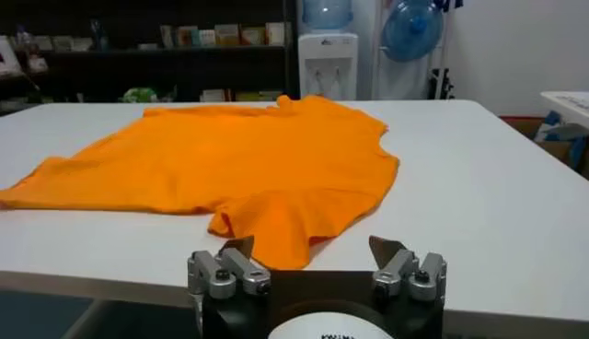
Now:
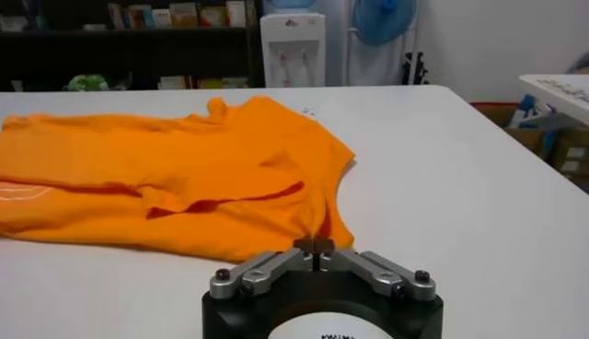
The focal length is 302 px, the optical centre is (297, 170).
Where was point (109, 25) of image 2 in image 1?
[160, 44]
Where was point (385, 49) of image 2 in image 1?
[412, 65]
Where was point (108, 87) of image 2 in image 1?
[157, 99]
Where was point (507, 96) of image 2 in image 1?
[533, 110]
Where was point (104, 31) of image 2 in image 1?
[156, 50]
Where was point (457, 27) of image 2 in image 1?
[483, 44]
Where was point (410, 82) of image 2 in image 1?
[437, 96]
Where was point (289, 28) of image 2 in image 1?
[324, 46]
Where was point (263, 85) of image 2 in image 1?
[298, 97]
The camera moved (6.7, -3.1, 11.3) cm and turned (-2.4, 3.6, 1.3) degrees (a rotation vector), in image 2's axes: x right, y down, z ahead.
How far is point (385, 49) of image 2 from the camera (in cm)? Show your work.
In image 1: (412, 65)
Lens distortion: small
Corrected for the turn = (412, 65) rotated by (2.4, -3.6, -1.3) degrees = (390, 51)
Shift in x = 390 - 385 = 5 px, too small to triangulate
Depth ~ 175.1 cm
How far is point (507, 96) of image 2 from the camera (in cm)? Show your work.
In image 1: (533, 110)
Lens distortion: small
Corrected for the turn = (533, 110) rotated by (2.4, -3.6, -1.3) degrees = (504, 95)
Shift in x = 504 - 507 = -3 px, too small to triangulate
Depth ~ 183.8 cm
